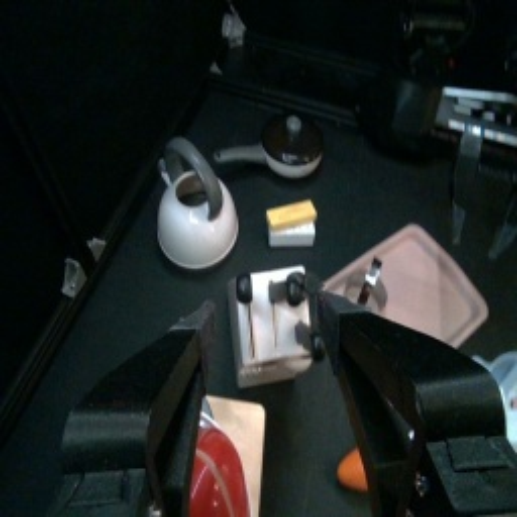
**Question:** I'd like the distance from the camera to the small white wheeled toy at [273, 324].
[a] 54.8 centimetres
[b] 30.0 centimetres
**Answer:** b

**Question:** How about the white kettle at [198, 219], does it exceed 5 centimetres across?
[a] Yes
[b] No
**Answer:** a

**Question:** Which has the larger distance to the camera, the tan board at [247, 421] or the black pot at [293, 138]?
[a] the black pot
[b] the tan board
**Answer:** a

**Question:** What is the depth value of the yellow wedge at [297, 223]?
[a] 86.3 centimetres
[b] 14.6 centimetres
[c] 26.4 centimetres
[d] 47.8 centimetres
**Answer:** d

